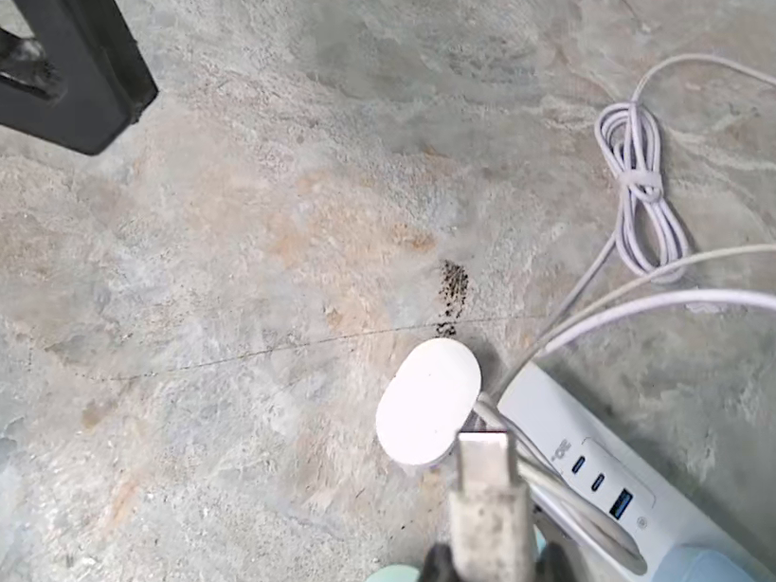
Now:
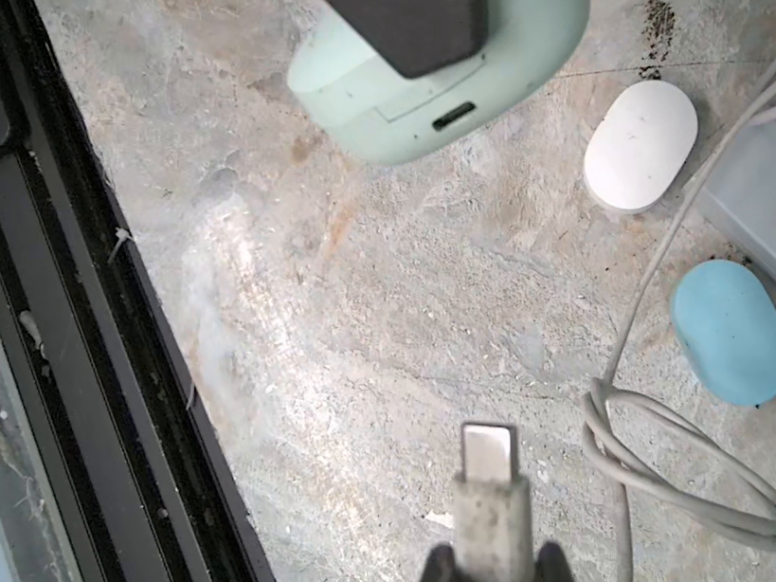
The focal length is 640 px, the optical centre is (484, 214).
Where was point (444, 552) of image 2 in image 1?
on the gripper
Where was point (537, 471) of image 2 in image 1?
out of view
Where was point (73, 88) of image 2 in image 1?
out of view
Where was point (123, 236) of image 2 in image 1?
out of view
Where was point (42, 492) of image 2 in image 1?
out of view
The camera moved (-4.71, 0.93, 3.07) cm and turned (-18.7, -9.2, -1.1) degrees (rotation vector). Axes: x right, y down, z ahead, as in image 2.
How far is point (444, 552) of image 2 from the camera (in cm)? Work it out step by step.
In image 1: it moves with the camera, so can't triangulate
Estimated depth ≈ 9.0 cm
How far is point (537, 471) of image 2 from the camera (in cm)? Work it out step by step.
In image 1: out of view, so can't triangulate
Estimated depth ≈ 29.5 cm
